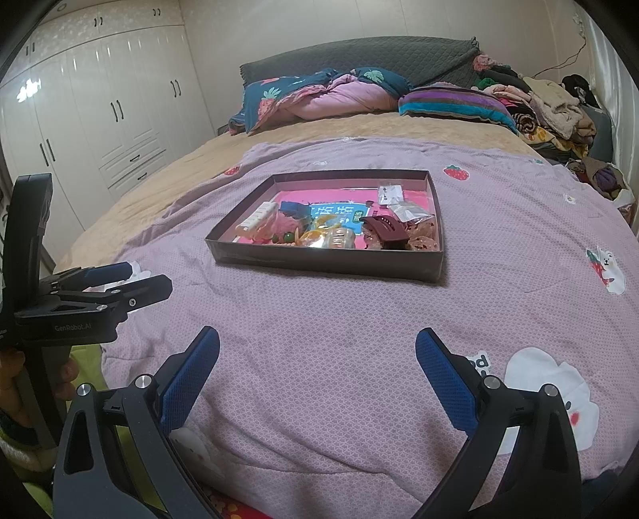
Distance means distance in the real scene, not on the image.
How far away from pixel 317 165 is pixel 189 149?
2.49 meters

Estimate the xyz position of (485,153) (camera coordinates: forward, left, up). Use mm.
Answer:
(507, -459, 298)

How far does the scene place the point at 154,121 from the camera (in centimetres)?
177.0

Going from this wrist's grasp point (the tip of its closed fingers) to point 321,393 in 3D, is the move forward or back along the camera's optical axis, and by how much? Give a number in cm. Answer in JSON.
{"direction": "forward", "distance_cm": 4.8}

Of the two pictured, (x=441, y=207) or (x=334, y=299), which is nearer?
(x=334, y=299)

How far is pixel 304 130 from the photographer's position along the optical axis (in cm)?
103.4

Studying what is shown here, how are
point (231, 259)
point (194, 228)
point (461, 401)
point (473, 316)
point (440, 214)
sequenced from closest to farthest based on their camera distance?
1. point (461, 401)
2. point (473, 316)
3. point (440, 214)
4. point (231, 259)
5. point (194, 228)

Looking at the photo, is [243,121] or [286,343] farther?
[243,121]

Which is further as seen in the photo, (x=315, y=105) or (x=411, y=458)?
(x=315, y=105)

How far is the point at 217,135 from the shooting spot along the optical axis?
7.958ft

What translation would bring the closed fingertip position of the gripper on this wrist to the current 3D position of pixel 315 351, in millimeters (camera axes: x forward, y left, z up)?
(80, 3, -43)

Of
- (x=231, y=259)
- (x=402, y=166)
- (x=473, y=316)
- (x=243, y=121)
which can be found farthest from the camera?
(x=243, y=121)

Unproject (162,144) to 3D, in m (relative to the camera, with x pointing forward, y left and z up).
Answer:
(1.948, 1.594, 1.219)

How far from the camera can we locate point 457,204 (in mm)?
342

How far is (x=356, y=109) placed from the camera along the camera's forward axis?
45.94 inches

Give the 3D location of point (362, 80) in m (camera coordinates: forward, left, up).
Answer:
(1.086, -0.256, 1.023)

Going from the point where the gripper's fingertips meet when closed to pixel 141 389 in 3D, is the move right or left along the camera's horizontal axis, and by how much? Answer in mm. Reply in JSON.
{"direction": "left", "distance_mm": 60}

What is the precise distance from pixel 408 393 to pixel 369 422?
0.04 meters

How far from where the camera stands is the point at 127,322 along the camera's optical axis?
0.28 meters

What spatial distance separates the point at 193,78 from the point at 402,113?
2.58 m

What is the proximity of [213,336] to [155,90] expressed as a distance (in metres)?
2.86

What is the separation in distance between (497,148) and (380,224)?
0.62m

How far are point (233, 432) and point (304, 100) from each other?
1443mm

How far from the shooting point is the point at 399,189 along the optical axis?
0.39m

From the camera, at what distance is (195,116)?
88.16 inches

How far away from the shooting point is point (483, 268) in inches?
9.28

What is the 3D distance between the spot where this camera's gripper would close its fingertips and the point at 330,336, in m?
0.10
